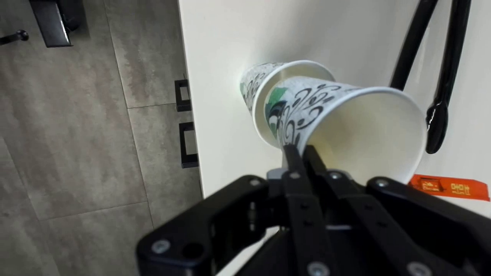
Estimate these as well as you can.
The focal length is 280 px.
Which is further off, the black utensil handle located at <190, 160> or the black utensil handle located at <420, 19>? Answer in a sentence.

The black utensil handle located at <190, 160>, it's more distant.

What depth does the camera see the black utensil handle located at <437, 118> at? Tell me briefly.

Roughly 0.426 metres from the viewpoint.

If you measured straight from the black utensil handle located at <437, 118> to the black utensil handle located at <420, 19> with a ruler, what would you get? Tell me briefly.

roughly 0.155 metres

